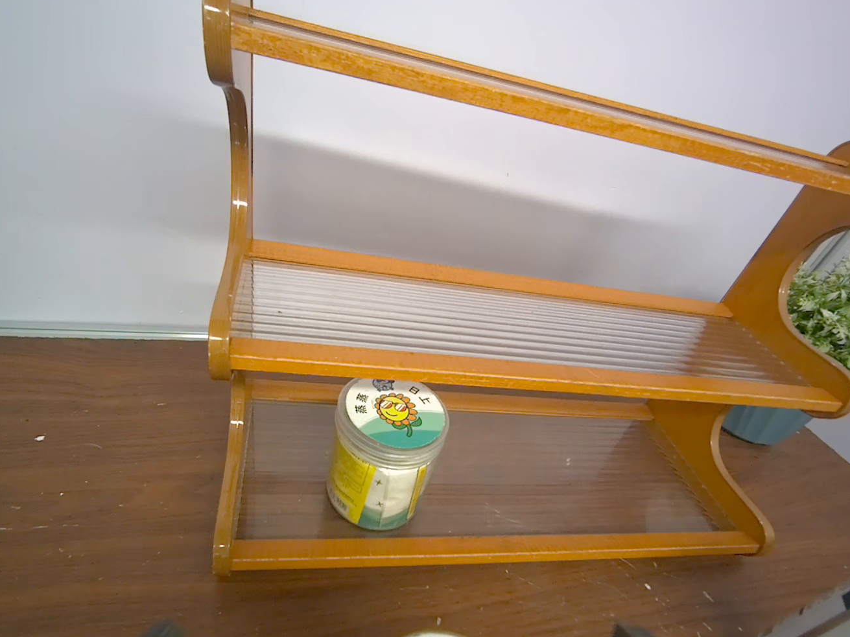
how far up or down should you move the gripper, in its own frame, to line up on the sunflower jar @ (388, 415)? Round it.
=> Go 0.07 m down.
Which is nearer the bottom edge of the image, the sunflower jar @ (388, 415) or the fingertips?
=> The fingertips are closer to the bottom edge than the sunflower jar @ (388, 415).
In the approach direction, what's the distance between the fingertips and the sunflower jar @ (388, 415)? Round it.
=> 0.21 m ahead.
